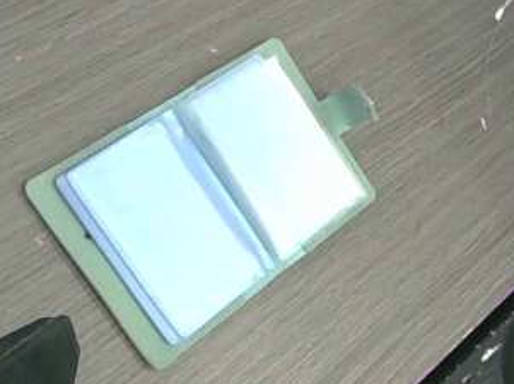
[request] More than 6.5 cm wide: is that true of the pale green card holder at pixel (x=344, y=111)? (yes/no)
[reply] yes
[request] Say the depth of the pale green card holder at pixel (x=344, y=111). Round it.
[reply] 0.41 m from the camera.
